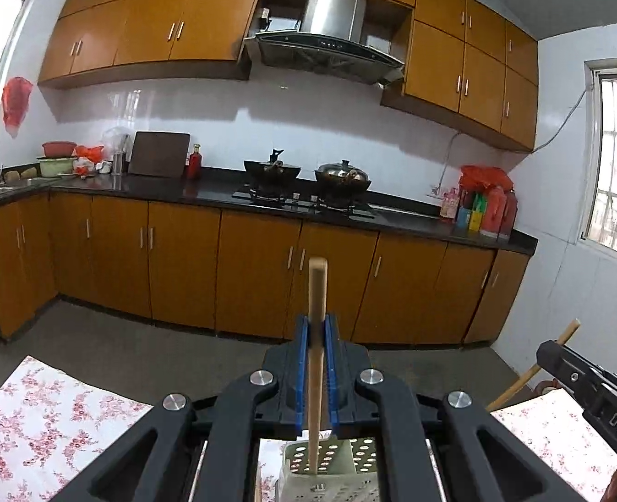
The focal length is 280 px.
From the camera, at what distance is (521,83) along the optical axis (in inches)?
51.42

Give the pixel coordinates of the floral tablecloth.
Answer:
[43, 430]

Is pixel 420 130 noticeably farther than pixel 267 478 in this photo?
Yes

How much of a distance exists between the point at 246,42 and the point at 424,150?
137.4 cm

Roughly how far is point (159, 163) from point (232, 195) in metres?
0.712

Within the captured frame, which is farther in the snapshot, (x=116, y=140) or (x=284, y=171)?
(x=116, y=140)

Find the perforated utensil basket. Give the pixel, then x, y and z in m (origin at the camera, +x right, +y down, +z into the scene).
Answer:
[354,485], at (0.041, 0.217, 0.192)

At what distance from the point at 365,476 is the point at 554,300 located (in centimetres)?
182.5

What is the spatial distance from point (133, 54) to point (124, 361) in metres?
1.685

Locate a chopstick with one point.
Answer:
(316, 366)

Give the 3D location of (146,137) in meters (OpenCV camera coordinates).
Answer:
(-1.089, -0.758, 1.562)

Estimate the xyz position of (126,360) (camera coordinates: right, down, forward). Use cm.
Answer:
(-90.7, 53.9, 111.1)

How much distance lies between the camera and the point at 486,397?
1221 millimetres

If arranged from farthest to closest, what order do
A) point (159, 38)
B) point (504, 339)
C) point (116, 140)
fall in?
point (504, 339) → point (116, 140) → point (159, 38)

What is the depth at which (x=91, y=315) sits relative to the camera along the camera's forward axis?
1.320 m

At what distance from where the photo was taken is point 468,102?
135.5cm

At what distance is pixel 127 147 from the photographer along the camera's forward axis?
158.7 centimetres

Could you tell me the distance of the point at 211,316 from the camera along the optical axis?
56.33 inches

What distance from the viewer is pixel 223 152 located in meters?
1.700

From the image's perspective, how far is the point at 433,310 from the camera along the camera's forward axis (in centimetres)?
153.6
